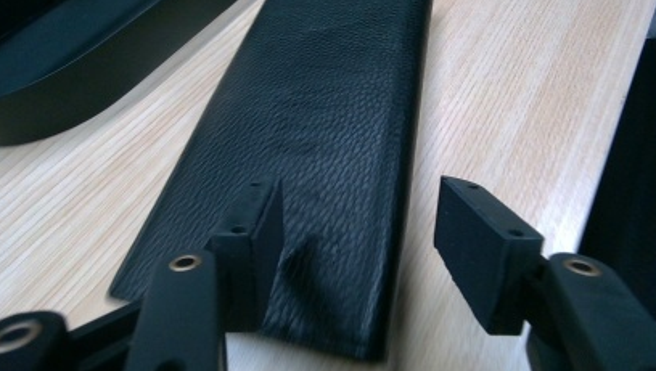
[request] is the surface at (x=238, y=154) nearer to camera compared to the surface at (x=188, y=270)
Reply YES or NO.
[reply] NO
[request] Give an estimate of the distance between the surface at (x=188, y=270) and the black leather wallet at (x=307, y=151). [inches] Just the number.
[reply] 3.4
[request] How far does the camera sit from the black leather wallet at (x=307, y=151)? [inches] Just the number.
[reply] 5.6
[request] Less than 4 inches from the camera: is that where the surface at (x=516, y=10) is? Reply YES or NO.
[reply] NO
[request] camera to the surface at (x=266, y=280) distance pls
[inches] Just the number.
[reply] 3.2
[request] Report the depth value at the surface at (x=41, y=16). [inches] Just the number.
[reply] 10.6
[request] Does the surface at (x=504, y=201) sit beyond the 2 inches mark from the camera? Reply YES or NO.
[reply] YES
